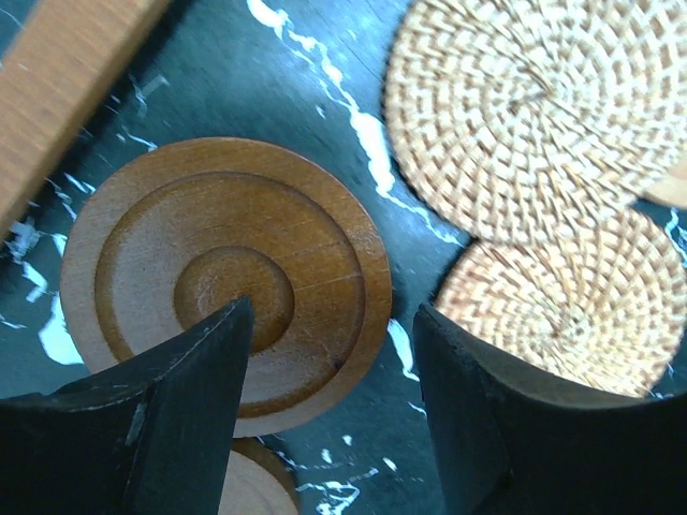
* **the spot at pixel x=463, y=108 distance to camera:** 13.3 centimetres
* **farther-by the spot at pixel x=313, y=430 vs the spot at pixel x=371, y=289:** 2.7 centimetres
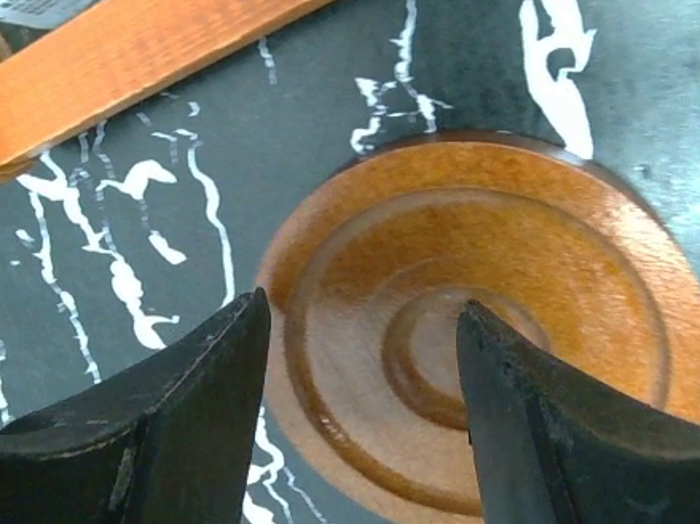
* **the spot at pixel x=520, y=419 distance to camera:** 8.7 centimetres
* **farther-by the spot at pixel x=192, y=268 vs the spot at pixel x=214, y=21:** 5.5 centimetres
